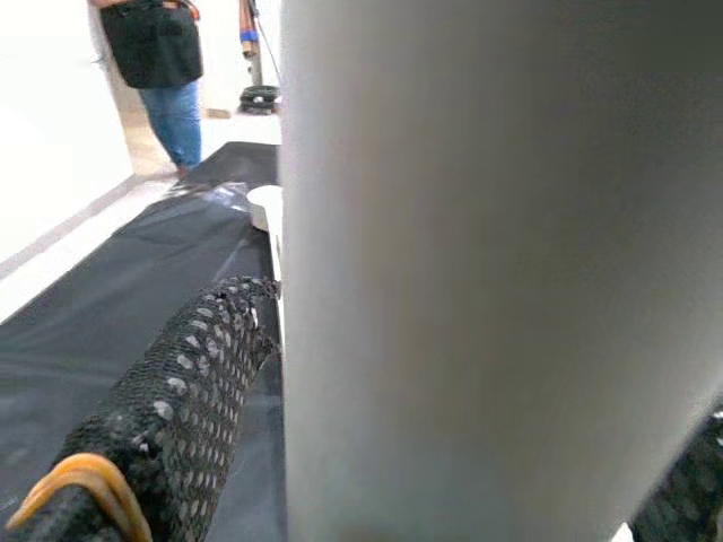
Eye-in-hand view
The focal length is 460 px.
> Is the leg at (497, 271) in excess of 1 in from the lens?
yes
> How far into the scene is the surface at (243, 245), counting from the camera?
about 51.8 cm
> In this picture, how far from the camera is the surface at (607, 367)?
about 4.8 cm
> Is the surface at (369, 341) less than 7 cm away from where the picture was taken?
yes
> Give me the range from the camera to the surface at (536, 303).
about 4.5 cm
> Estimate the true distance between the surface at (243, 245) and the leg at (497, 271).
about 49.7 cm
